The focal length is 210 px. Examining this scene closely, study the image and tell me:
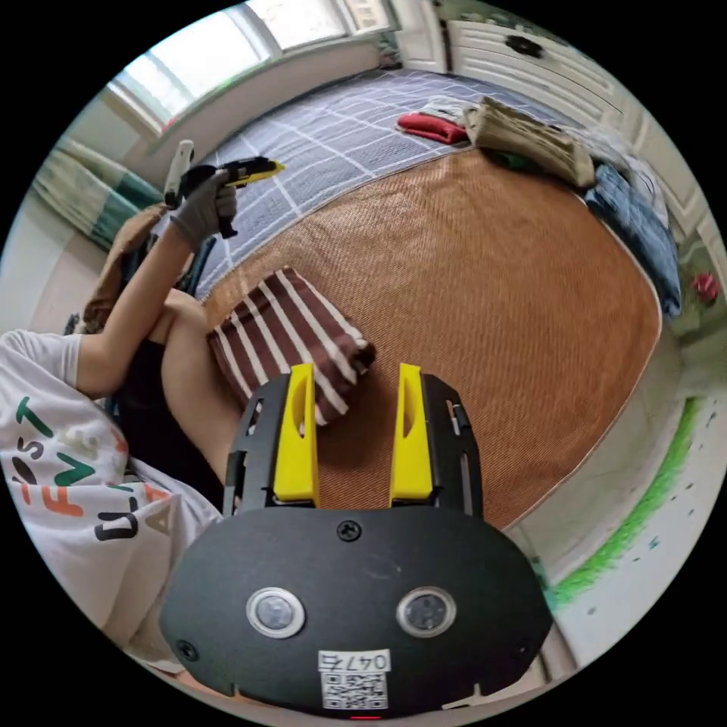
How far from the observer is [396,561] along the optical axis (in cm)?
3.8

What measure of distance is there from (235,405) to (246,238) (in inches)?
14.86

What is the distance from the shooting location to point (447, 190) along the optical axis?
0.314 m

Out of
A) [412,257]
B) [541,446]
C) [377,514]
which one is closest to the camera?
[377,514]

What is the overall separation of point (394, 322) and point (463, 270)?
13.7cm

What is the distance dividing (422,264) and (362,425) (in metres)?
0.252

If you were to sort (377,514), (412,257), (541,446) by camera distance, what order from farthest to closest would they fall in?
1. (412,257)
2. (541,446)
3. (377,514)

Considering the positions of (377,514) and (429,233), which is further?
(429,233)

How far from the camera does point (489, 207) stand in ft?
0.956

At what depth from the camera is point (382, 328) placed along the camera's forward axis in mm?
293

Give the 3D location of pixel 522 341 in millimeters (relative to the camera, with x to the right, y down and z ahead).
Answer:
(214, -40, 248)

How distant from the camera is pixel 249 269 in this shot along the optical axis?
372 millimetres

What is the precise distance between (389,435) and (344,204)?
1.410 feet

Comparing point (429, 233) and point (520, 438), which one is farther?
point (429, 233)

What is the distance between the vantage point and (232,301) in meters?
0.366

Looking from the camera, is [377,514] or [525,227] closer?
[377,514]

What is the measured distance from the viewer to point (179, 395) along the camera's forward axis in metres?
0.250

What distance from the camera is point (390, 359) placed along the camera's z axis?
28.3cm

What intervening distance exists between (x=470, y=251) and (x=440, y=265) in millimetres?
60

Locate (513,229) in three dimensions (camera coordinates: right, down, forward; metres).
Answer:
(0.261, -0.251, 0.276)

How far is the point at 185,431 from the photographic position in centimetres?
26.2

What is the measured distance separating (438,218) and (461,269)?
0.117 metres

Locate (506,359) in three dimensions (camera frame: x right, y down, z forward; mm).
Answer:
(186, -15, 250)
